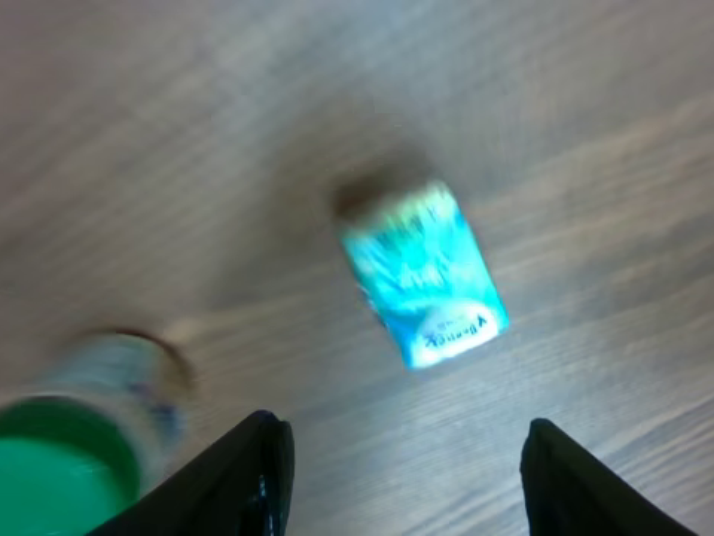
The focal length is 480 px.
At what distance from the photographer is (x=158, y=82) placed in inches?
8.38

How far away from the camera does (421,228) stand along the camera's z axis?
0.661ft

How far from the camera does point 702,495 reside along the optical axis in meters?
0.280

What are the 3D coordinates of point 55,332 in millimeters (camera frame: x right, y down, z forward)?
(-146, 32, 249)

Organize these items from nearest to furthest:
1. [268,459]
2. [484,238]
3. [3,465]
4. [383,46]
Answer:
[268,459] < [3,465] < [383,46] < [484,238]

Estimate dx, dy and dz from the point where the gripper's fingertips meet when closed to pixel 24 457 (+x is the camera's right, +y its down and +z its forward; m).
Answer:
(-0.118, 0.029, 0.075)

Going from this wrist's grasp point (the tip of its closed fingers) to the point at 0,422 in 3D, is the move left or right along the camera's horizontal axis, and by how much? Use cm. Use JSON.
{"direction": "left", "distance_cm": 13.1}

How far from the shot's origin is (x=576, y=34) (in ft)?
0.667

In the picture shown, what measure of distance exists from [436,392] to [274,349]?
8.9 centimetres

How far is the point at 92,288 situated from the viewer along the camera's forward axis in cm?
24.1

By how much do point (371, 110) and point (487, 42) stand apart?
2.30 inches

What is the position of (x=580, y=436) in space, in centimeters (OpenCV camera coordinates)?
(13.0, 9.8, 26.7)

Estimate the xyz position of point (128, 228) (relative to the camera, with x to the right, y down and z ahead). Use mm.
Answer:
(-104, -18, 232)

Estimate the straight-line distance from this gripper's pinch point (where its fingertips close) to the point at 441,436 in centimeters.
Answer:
18.7

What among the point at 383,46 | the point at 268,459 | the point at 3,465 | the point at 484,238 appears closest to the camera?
the point at 268,459

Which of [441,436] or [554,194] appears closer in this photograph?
[554,194]

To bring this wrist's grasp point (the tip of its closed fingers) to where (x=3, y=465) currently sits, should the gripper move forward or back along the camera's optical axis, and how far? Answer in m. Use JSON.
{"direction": "forward", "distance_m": 0.076}

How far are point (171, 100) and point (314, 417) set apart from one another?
169 millimetres

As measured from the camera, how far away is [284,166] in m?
0.223

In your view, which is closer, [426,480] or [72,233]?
[72,233]

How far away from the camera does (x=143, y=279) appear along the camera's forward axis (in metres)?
0.240

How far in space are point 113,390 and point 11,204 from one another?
0.099m

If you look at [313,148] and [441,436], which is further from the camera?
[441,436]

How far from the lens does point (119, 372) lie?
215 millimetres

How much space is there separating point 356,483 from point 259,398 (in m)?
0.076

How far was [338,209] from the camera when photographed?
0.750ft

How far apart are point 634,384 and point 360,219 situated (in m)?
0.180
